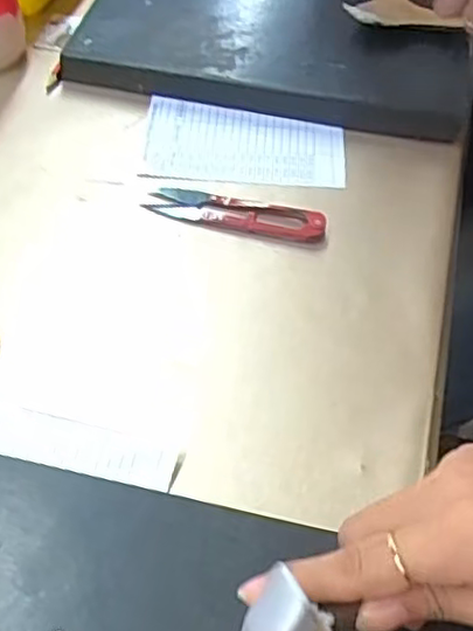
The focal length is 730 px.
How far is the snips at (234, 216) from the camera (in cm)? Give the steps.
Edges: (144, 200), (326, 232)
True size: about 12.1 cm
Size in pixels = sqrt((326 - 144)^2 + (232 - 200)^2) = 185 px
Distance from the camera = focal length * true size / size in pixels = 730 * 12.1 / 185 = 47.7 cm
